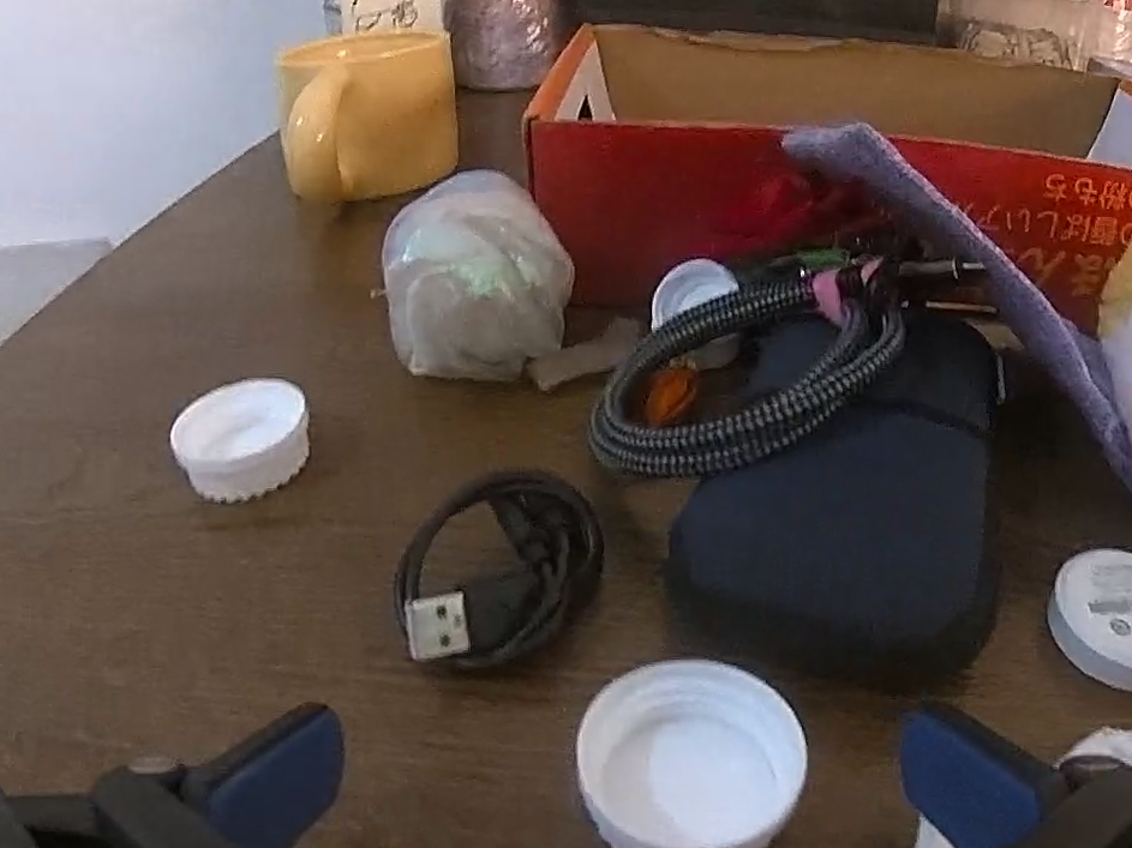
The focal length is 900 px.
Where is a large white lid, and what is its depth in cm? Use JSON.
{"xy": [692, 786], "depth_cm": 15.4}
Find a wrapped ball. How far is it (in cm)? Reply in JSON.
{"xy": [472, 274], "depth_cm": 24.9}
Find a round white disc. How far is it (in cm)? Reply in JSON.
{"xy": [1125, 618], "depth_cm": 18.7}
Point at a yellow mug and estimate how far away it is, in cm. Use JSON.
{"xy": [366, 110], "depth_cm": 40.3}
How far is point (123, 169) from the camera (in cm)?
81.0
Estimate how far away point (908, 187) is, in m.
0.197
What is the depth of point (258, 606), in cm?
20.7
